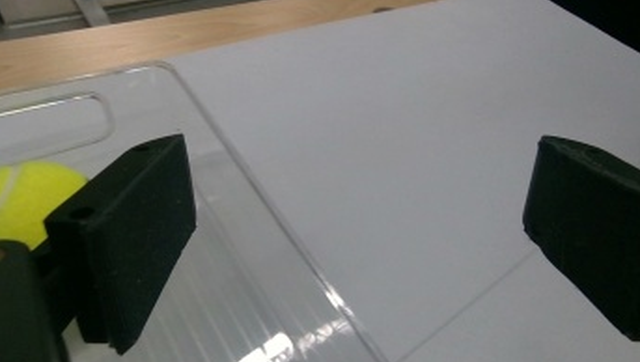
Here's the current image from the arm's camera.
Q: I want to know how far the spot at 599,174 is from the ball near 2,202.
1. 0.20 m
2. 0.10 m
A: 1
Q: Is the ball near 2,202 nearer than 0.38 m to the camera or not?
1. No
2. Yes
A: 2
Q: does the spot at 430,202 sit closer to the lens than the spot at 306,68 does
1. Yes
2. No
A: 1
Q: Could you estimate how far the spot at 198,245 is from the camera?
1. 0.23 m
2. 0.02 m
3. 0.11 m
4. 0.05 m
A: 1
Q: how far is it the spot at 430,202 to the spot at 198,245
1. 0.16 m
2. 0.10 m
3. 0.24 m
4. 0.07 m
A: 1
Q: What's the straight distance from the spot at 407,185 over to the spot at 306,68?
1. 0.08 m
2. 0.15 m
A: 2
